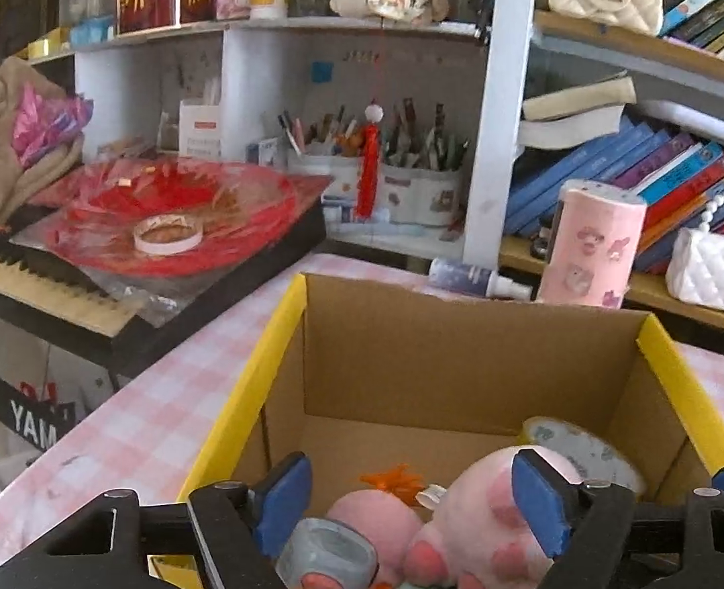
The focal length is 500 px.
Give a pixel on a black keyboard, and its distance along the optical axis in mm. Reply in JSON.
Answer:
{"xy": [10, 279], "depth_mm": 530}

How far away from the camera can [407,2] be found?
0.485 meters

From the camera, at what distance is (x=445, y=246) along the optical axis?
66.5cm

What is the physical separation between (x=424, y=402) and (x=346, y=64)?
702 millimetres

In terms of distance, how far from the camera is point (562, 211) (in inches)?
16.23

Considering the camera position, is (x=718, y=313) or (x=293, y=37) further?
(x=293, y=37)

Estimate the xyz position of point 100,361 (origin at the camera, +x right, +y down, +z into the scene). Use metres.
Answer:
(-0.262, 0.061, 0.448)

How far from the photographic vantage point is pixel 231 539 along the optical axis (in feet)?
0.249

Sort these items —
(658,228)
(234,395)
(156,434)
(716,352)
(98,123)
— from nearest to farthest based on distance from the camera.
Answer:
(234,395) → (156,434) → (716,352) → (658,228) → (98,123)

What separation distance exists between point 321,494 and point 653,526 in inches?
9.93

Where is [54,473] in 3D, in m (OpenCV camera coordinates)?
(-0.221, 0.118, 0.288)

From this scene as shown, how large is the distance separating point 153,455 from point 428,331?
20.9 cm

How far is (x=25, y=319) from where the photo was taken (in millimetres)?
492

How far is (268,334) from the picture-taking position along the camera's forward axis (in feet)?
0.810

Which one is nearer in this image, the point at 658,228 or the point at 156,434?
the point at 156,434

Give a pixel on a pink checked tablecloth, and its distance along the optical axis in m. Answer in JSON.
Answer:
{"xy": [157, 414], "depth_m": 0.356}

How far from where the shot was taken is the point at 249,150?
76.8cm

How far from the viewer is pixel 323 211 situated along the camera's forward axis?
0.723 m

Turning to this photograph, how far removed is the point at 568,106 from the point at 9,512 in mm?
644
